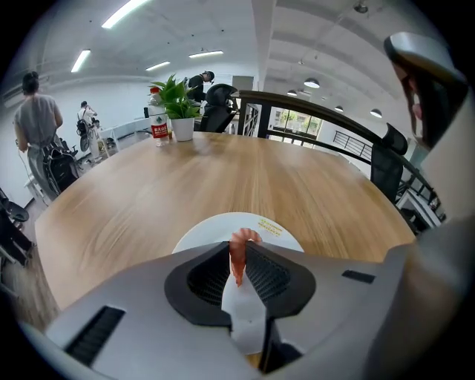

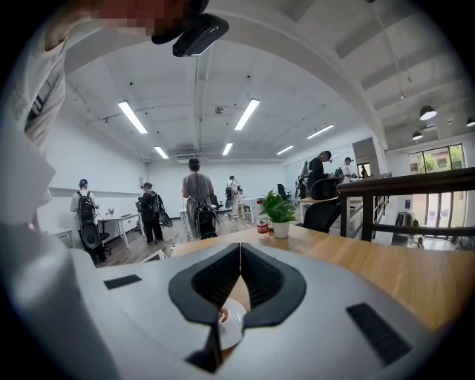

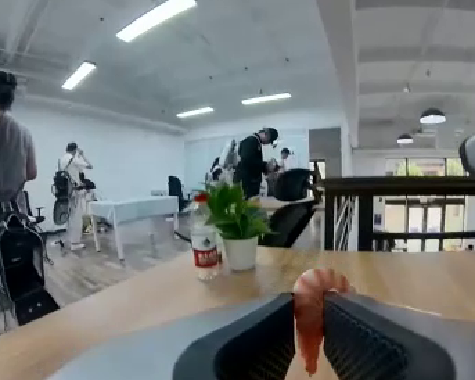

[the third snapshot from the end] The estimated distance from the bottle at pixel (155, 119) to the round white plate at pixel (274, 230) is 49.1 cm.
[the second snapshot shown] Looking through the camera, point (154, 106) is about 210.9 cm away.
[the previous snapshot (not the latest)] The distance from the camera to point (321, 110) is 323.2 cm.
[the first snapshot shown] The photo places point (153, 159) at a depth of 30.4 cm.
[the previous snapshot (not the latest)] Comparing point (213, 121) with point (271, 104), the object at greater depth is point (213, 121).
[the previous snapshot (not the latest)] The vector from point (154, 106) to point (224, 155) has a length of 400.1 cm.
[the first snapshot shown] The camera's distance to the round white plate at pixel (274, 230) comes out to 14.3 cm.
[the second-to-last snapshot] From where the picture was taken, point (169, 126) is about 308.1 cm away.
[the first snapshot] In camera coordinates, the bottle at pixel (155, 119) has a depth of 31.6 cm.
